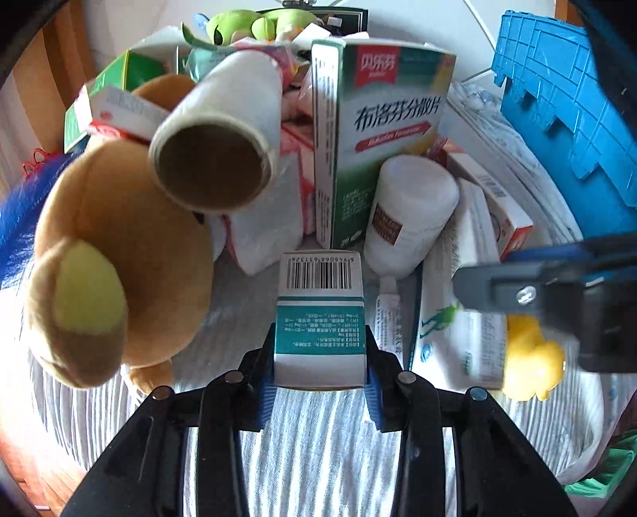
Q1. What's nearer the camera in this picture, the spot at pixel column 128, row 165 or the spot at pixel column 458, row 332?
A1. the spot at pixel column 128, row 165

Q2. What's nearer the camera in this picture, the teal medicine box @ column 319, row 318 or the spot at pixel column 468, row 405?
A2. the spot at pixel column 468, row 405

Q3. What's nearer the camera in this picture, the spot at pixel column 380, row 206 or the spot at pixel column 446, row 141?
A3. the spot at pixel column 380, row 206

